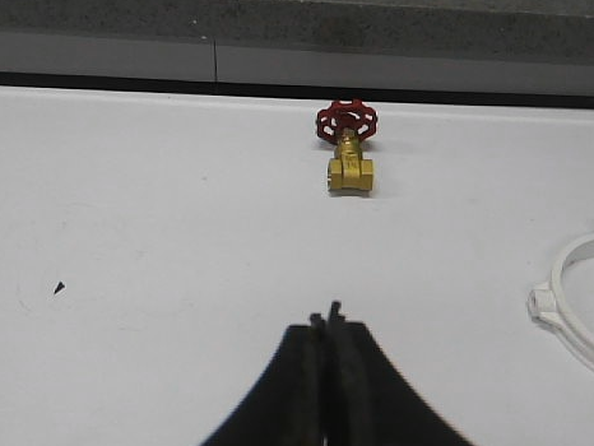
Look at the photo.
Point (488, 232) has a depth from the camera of 47 centimeters.
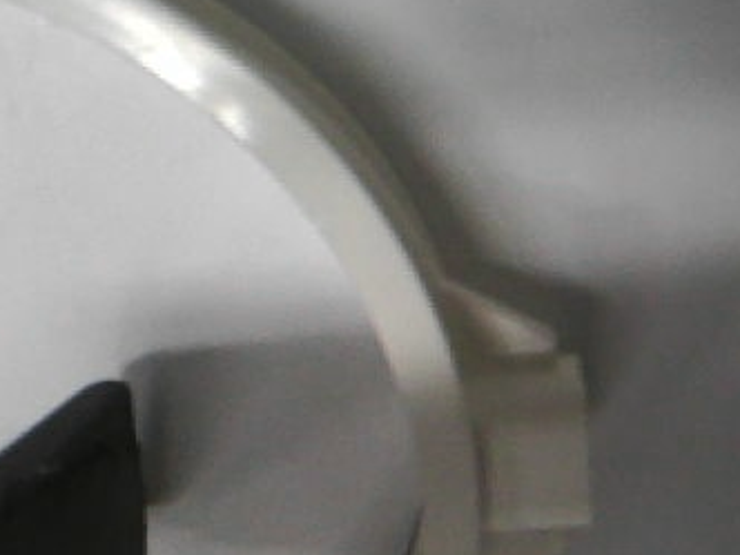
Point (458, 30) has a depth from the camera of 12 centimeters.
